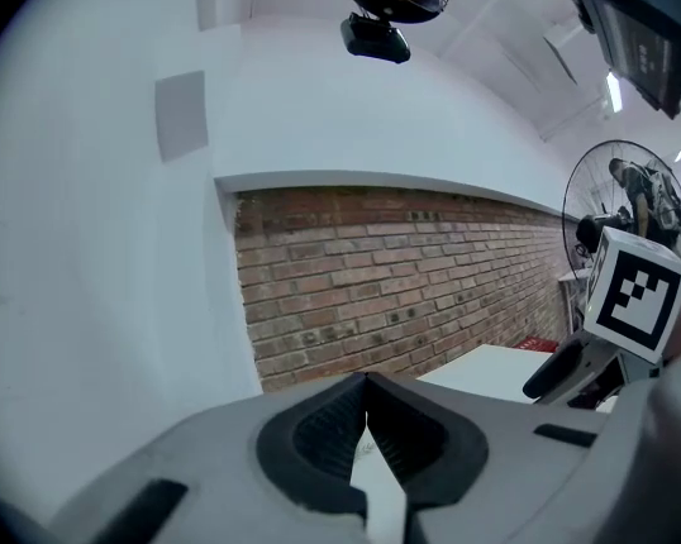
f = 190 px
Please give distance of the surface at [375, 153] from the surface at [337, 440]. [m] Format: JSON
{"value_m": 0.775}

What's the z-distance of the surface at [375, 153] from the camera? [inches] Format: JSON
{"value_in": 25.0}

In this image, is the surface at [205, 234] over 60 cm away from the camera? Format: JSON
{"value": false}

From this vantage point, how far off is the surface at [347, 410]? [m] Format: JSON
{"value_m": 0.081}

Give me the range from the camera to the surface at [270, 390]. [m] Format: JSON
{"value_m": 0.547}

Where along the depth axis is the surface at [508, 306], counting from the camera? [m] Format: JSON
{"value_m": 0.878}

